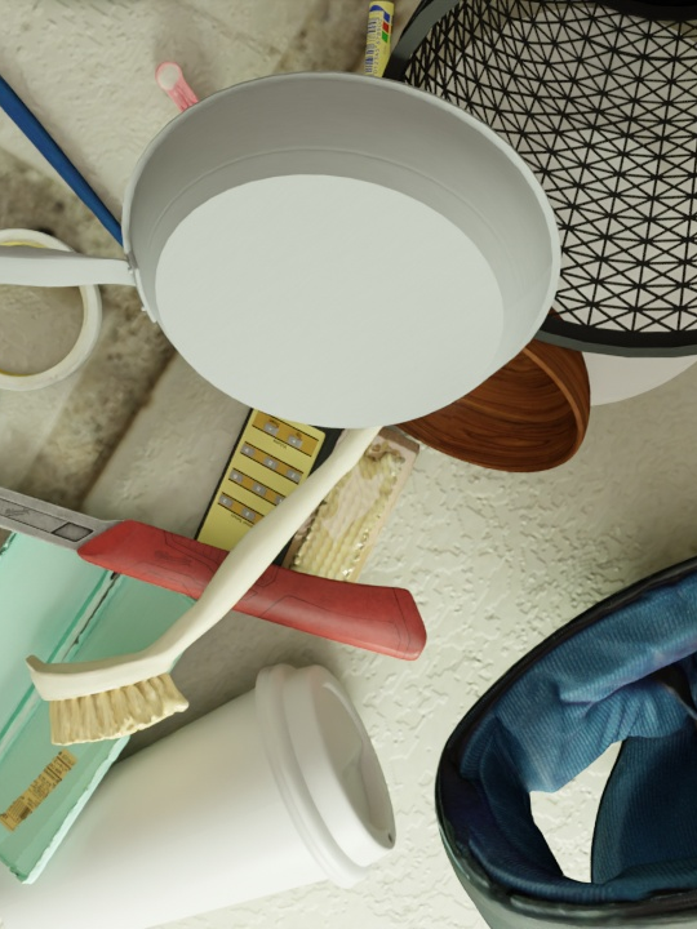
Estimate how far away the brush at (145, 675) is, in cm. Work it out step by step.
Edge pixels: (30, 680), (380, 430)
True span parallel to the image plane ≈ 22.8 cm
Apparent span = √((380 − 30)² + (680 − 430)²) = 430 px
Focal length ≈ 1180 px
Depth = focal length × true span / apparent span = 1180 × 22.8 / 430 = 62.6 cm
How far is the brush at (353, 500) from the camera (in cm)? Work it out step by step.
Edge pixels: (391, 429), (316, 575)
True span parallel to the image plane ≈ 9.8 cm
Apparent span = √((391 − 316)² + (575 − 429)²) = 164 px
Depth = focal length × true span / apparent span = 1180 × 9.8 / 164 = 70.5 cm
